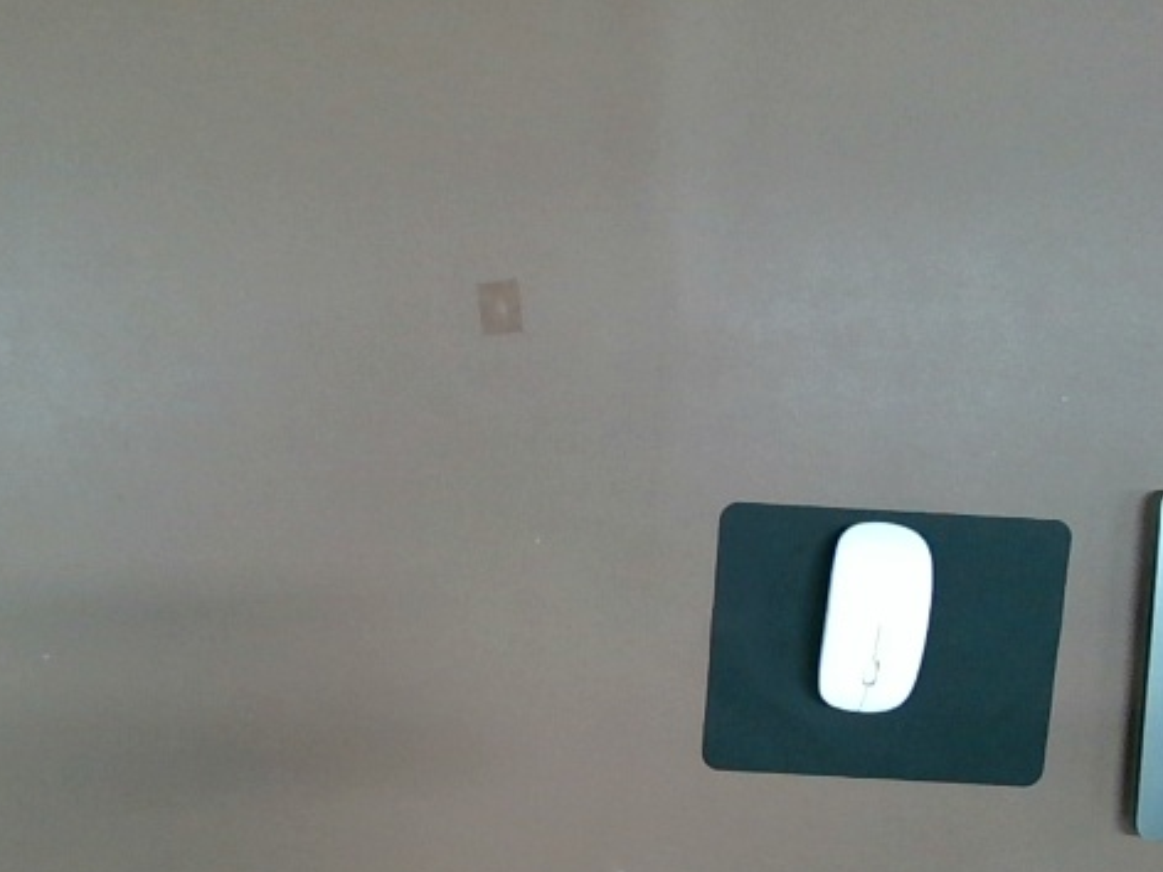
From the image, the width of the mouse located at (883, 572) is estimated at 0.060 metres.
